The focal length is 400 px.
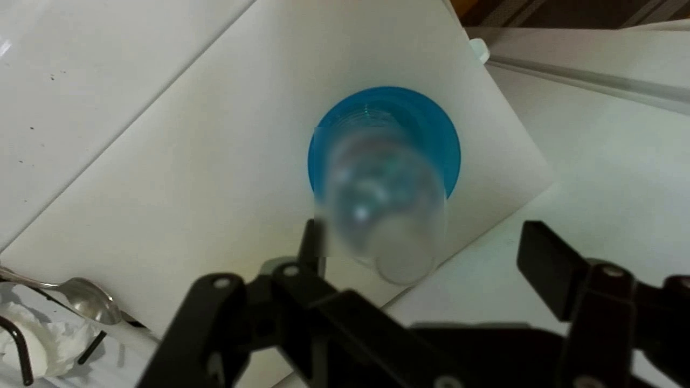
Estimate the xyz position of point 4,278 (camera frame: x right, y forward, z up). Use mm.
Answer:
(-327, 377, -79)

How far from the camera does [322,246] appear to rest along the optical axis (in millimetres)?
139

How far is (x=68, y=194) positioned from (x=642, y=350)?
0.408 metres

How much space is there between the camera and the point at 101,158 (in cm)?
33.8

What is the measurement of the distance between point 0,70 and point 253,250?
9.70 inches

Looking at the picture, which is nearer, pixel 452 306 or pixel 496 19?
pixel 452 306

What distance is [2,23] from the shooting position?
1.001 feet

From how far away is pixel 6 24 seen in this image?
12.01 inches

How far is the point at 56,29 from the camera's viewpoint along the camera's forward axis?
0.301 meters

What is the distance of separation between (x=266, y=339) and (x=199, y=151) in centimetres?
26.1

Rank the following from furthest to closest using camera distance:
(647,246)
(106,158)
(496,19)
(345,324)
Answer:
(496,19) > (106,158) > (647,246) > (345,324)

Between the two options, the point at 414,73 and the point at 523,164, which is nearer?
the point at 414,73

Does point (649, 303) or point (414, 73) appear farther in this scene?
point (414, 73)

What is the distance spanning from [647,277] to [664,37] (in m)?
0.285

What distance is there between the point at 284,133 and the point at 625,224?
0.954 ft

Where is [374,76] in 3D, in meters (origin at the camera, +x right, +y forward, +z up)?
(0.022, 0.326, 0.099)

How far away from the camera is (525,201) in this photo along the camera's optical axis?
386 mm

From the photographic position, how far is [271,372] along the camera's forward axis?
1.483 ft

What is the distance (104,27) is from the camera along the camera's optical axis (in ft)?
0.991

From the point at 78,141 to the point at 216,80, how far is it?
131 mm

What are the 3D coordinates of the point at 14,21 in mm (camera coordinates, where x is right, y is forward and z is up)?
(-255, 303, 133)

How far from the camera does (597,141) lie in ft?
1.299

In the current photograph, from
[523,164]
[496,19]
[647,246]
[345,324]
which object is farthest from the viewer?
[496,19]
